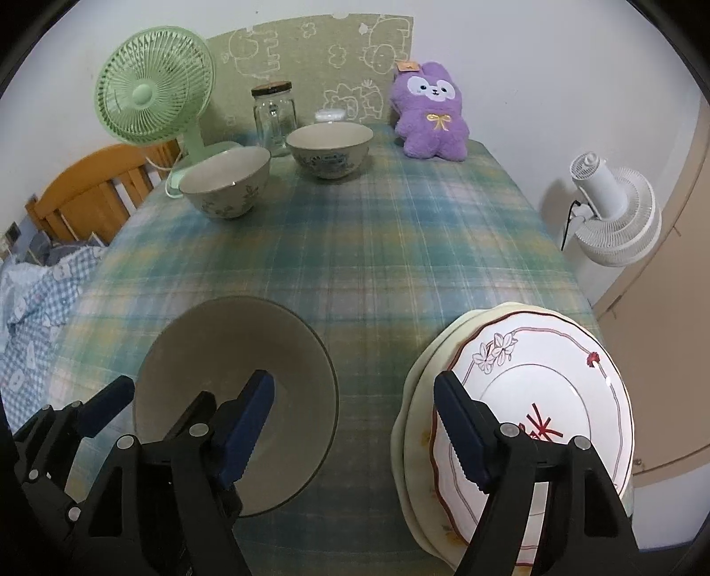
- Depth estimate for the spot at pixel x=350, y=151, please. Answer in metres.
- 0.307 m.
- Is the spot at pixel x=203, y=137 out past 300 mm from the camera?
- Yes.
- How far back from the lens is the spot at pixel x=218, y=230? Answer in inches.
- 12.5 in.
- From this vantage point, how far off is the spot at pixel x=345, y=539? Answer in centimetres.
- 13.4 cm.
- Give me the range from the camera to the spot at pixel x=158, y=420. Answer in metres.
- 0.122 m.
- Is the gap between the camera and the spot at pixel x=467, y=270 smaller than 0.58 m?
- Yes.
